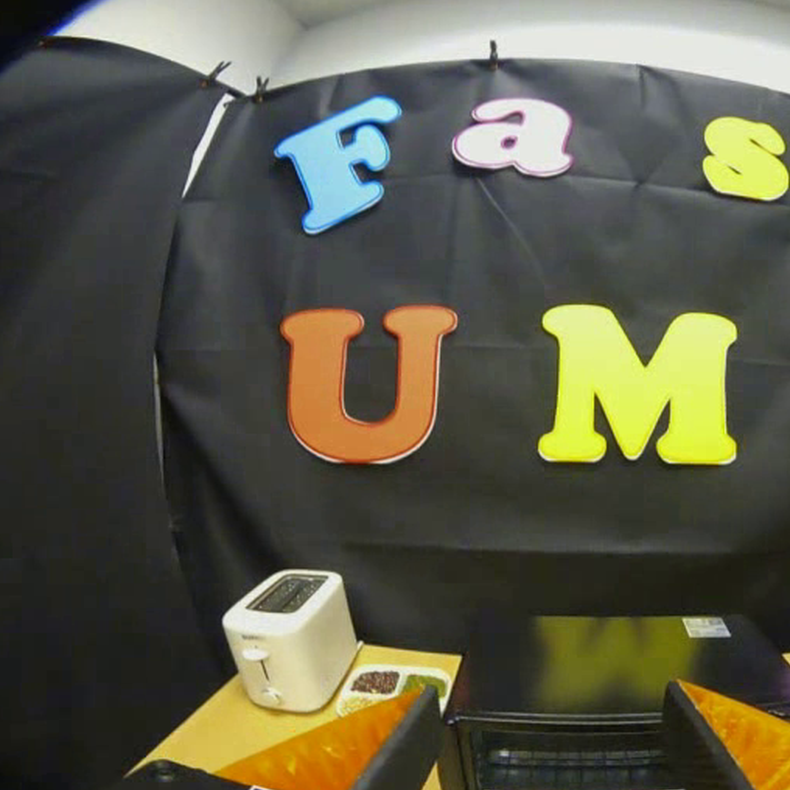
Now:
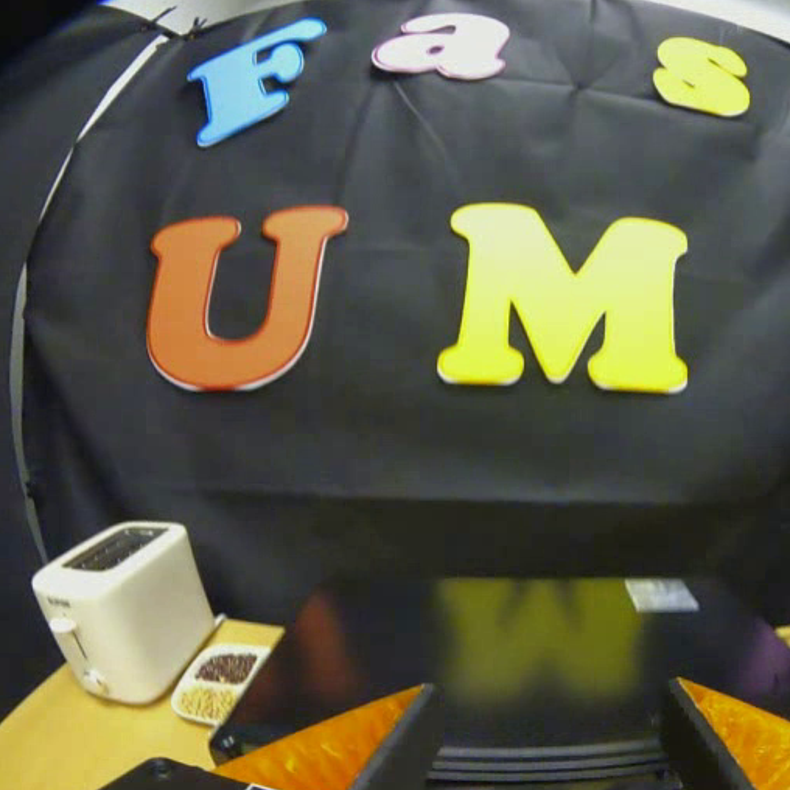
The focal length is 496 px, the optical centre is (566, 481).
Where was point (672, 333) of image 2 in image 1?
[724, 414]
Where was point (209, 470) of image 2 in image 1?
[348, 527]
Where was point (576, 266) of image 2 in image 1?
[645, 360]
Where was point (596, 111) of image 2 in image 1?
[655, 206]
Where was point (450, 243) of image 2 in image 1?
[543, 341]
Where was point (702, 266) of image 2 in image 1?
[749, 351]
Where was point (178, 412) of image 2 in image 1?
[319, 479]
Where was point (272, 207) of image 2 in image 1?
[389, 303]
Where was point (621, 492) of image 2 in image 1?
[684, 543]
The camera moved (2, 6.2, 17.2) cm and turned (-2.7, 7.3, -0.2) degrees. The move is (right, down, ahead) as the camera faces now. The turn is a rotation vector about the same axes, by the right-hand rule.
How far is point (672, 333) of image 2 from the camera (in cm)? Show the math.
Match in image 1: (724, 414)
Lens distortion: too large to triangulate
Estimated depth ≈ 61.9 cm
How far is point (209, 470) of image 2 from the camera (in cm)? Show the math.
Match in image 1: (348, 527)
Lens distortion: too large to triangulate
Estimated depth ≈ 52.3 cm
